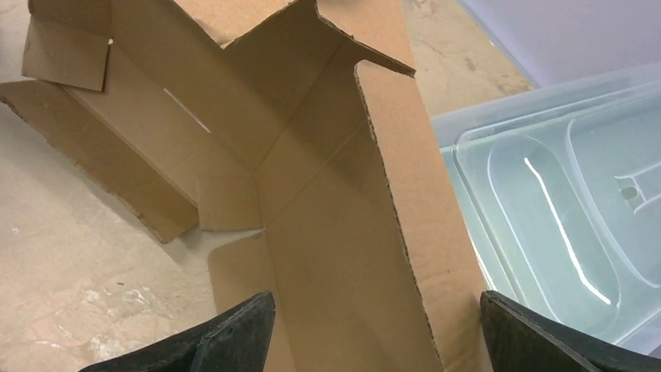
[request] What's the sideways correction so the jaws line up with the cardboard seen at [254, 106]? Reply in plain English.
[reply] The off-center distance of the cardboard seen at [254, 106] from the gripper centerline is 0.103 metres to the left.
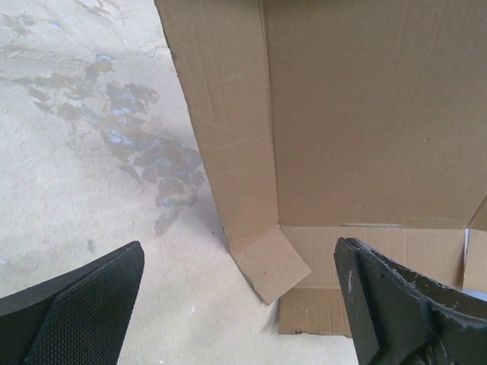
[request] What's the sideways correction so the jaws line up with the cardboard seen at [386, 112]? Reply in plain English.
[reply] The off-center distance of the cardboard seen at [386, 112] from the gripper centerline is 0.098 metres to the right.
